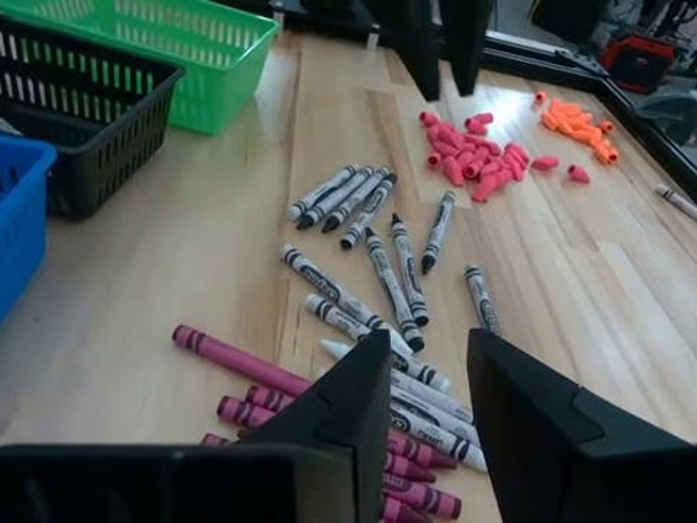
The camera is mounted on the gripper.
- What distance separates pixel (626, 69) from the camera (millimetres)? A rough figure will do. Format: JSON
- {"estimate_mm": 3062}
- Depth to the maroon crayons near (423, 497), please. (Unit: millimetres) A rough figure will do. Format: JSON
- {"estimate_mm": 178}
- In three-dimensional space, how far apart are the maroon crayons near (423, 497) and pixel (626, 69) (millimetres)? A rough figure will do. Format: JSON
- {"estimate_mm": 3724}
